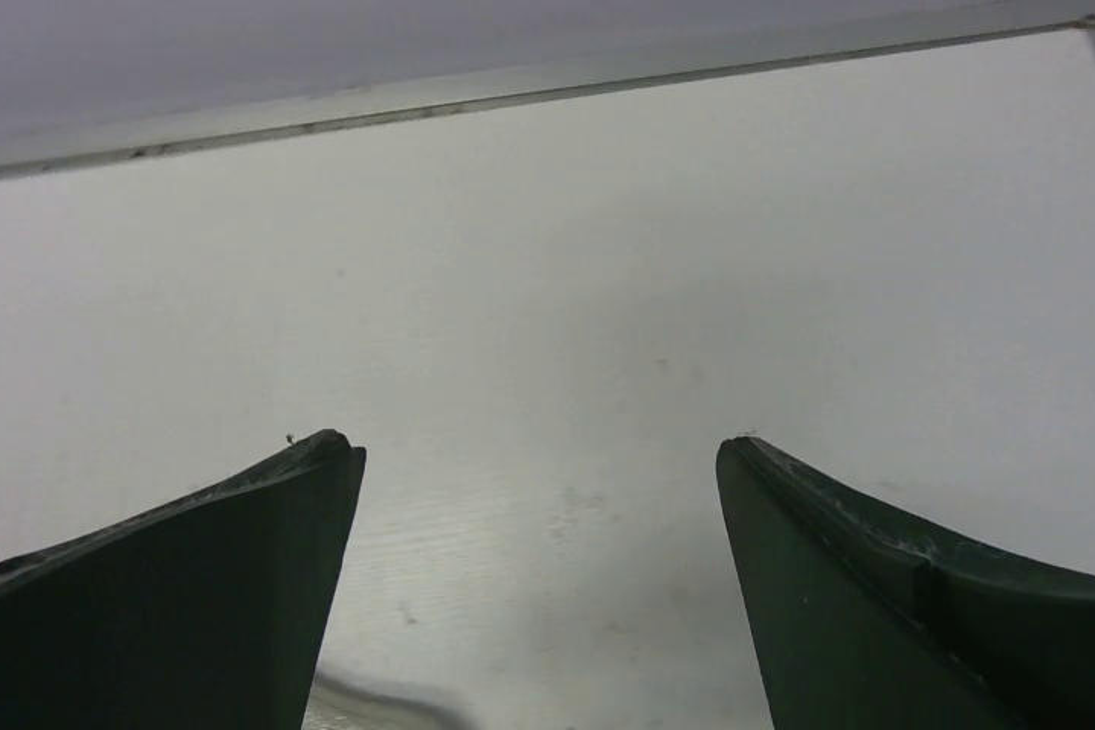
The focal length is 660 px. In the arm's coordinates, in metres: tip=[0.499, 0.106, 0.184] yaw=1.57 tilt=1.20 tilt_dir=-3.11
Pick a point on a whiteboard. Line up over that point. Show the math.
Whiteboard: pixel (837, 257)
Going straight down, the gripper lands at: (571, 518)
Offset right in the picture ≈ 0.140 m
Offset up in the picture ≈ 0.132 m
Picture right, in the arm's axes = (cos(yaw), sin(yaw)) = (cos(1.57), sin(1.57)) = (0.001, 1.000)
Picture up, in the arm's axes = (-sin(yaw), cos(yaw)) = (-1.000, 0.001)
Move = offset right × picture right + offset up × picture up = 0.140 × (0.001, 1.000) + 0.132 × (-1.000, 0.001) = (-0.132, 0.140) m
Goal = tip + move = (0.499, 0.106) + (-0.132, 0.140) = (0.367, 0.246) m
Length of the move = √((-0.132)² + 0.140²) = 0.192 m
Lined up before moving (within 0.02 m)? 0.192 ≥ 0.02, so no
